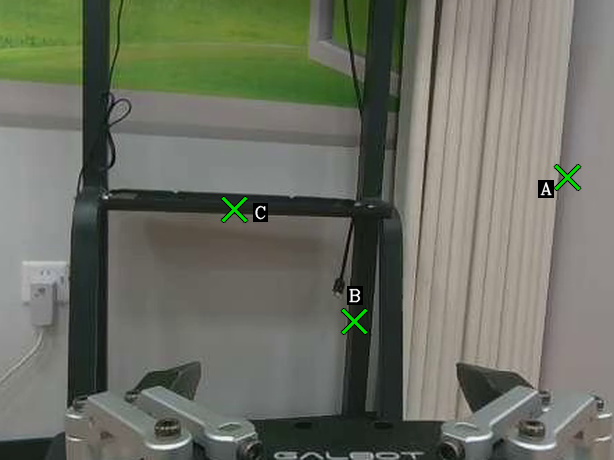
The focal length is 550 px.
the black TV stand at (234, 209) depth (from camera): 85.3 centimetres
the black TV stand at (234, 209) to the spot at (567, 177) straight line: 78.9 centimetres
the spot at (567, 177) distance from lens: 121.8 centimetres
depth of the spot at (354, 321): 112.3 centimetres
